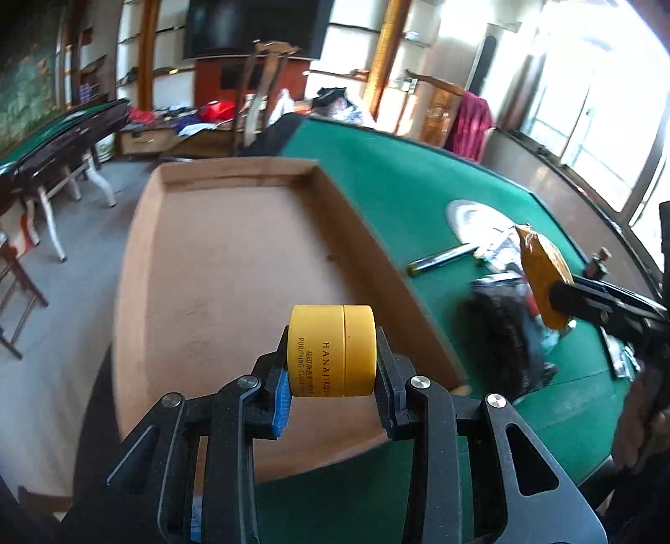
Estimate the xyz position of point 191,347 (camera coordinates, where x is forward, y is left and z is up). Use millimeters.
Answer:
(155, 98, -51)

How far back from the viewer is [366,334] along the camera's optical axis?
3.65 inches

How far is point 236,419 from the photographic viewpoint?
0.200 feet

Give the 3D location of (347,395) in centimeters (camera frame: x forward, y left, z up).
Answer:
(9.1, -0.6, -4.6)

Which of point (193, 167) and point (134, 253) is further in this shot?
point (193, 167)

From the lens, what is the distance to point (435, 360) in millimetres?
165

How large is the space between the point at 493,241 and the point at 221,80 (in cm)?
247.3

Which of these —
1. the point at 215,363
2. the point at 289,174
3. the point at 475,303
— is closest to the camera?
the point at 215,363

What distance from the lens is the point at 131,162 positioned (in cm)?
174.1

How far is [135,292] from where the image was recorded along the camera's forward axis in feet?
0.51

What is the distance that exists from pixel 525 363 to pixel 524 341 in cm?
2.0

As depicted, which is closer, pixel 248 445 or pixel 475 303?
pixel 248 445

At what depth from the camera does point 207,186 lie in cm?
27.6

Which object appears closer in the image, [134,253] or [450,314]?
[134,253]

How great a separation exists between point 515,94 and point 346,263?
232.7 cm

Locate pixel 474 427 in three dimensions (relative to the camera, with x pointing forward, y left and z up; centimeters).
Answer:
(6.4, -4.6, -5.0)

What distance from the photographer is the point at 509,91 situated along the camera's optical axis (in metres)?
1.31

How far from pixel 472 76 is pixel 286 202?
208.2cm

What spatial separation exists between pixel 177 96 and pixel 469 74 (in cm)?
258.8

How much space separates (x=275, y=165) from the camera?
11.78 inches

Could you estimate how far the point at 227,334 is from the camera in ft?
0.55

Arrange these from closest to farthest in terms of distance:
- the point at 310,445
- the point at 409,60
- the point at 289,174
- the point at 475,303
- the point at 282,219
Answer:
the point at 310,445
the point at 475,303
the point at 282,219
the point at 289,174
the point at 409,60

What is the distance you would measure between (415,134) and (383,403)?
1461 mm
